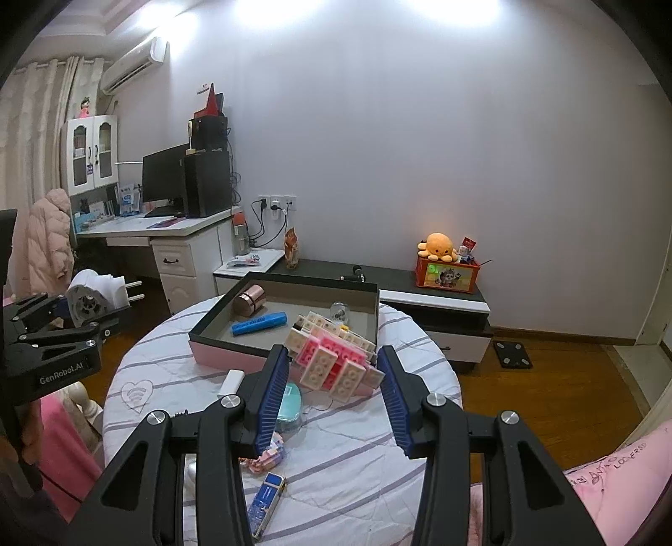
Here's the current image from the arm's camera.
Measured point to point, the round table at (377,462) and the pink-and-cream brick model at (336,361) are 0.220 m apart.
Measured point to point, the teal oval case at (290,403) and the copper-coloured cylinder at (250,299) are 0.249 m apart.
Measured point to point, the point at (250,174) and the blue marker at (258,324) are 1.311 m apart.
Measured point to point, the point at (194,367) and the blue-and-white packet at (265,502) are 0.251 m apart.
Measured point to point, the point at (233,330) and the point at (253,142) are 1.360 m apart.
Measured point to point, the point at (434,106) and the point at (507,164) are 0.523 m apart.
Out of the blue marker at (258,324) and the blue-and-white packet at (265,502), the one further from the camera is the blue marker.
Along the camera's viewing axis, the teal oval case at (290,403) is 0.290 m out.
